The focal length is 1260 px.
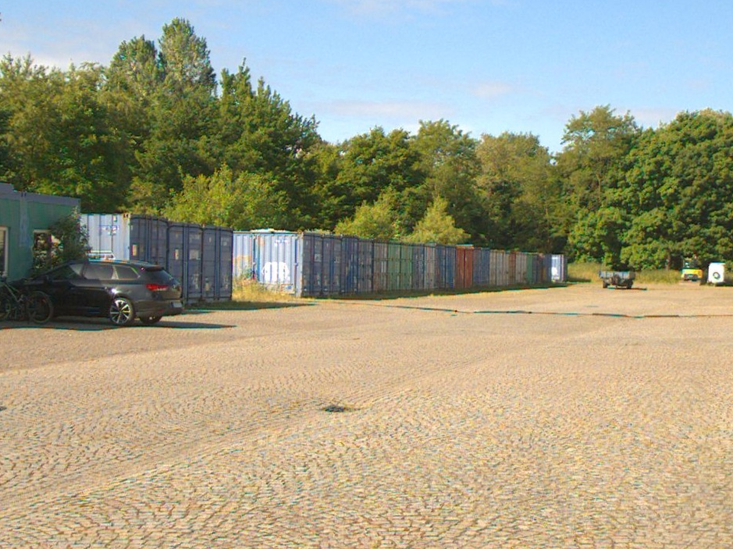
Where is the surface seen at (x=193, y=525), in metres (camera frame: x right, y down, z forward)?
(-1.02, 1.42, 7.53)

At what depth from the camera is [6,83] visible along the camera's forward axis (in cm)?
7394

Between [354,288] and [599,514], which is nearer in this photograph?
[599,514]

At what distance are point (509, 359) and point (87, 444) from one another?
1244 centimetres

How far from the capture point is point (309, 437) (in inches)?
464

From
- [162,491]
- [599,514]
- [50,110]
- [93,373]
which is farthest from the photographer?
[50,110]

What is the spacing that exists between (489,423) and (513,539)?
221 inches

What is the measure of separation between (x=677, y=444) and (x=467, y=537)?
4451mm

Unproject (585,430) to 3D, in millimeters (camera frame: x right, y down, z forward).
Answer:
(2082, 1416, 11938)

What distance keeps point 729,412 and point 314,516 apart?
276 inches

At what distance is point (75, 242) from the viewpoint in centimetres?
3390

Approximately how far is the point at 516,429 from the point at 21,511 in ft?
17.6

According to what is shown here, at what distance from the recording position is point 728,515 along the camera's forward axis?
7746 millimetres

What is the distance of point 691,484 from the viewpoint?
28.7 ft

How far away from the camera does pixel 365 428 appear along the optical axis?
490 inches

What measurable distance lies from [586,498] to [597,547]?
1.50 metres

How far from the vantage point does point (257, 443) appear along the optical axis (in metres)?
11.5

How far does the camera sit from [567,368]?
20089 mm

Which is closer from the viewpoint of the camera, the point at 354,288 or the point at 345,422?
the point at 345,422

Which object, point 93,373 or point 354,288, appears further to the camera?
point 354,288

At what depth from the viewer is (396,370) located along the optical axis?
19501 mm

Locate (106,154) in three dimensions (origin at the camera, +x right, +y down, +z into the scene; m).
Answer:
(-15.37, -6.76, 74.83)

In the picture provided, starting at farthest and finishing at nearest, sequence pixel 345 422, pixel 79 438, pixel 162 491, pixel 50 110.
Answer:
pixel 50 110 > pixel 345 422 > pixel 79 438 > pixel 162 491
